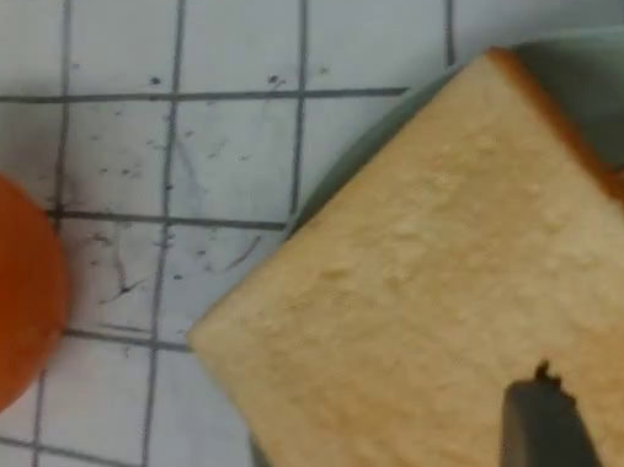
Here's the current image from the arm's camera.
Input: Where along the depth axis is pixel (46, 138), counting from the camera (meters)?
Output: Approx. 0.386m.
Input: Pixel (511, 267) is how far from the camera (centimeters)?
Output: Approx. 25.5cm.
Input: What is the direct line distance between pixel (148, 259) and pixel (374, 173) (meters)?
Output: Approx. 0.111m.
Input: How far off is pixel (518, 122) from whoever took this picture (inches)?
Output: Approx. 10.0in.
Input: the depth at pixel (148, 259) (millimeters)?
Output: Approx. 357mm.
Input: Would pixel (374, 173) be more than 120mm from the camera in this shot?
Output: Yes.
